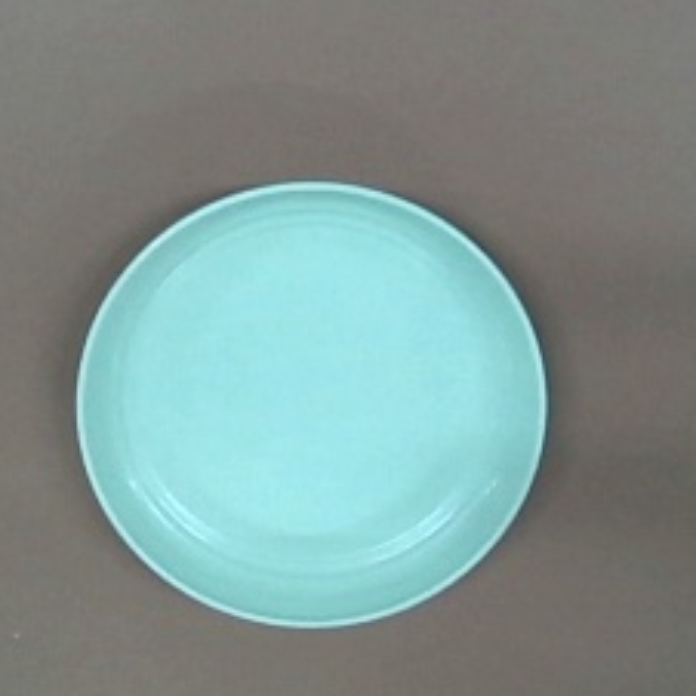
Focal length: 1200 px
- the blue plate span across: 19.7 centimeters
